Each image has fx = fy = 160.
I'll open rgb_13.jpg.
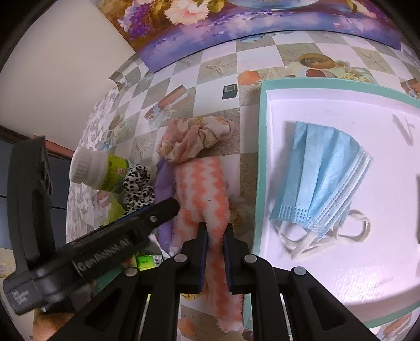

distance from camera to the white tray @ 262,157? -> About 0.122 metres
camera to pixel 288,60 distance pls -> About 0.149 metres
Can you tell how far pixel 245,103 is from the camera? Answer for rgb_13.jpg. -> About 0.168 metres
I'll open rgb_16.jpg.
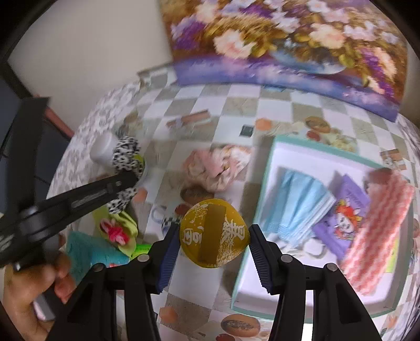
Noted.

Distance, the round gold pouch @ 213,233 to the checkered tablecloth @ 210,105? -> About 0.273 metres
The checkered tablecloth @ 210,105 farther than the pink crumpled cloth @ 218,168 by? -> About 0.094 metres
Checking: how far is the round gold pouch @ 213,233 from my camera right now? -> About 0.107 metres
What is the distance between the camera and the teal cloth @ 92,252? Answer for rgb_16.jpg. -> About 0.145 metres
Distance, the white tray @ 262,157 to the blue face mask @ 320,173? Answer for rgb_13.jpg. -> About 0.047 metres
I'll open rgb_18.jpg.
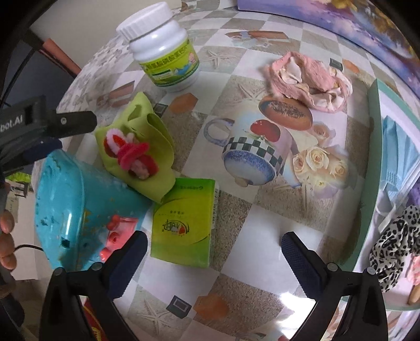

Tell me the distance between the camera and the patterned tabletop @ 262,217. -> About 0.117 metres
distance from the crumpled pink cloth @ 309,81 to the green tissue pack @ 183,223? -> About 0.157 metres
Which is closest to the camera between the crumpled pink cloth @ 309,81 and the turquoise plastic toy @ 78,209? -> The turquoise plastic toy
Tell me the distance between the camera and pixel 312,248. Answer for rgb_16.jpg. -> About 0.163 metres
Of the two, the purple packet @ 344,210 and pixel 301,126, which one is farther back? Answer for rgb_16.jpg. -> Pixel 301,126
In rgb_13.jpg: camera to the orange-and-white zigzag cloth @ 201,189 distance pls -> About 0.126 metres
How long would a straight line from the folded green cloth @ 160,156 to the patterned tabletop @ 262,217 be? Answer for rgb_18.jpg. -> About 0.094 metres
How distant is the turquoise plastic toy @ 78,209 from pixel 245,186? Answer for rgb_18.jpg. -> About 0.114 metres
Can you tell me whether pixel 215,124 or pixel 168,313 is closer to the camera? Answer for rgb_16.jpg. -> Pixel 168,313
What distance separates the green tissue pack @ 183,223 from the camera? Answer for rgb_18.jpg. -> About 0.105 metres
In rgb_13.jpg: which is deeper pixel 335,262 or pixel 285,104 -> Pixel 285,104
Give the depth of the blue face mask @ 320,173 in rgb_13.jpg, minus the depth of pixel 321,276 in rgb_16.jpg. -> 0.039 metres
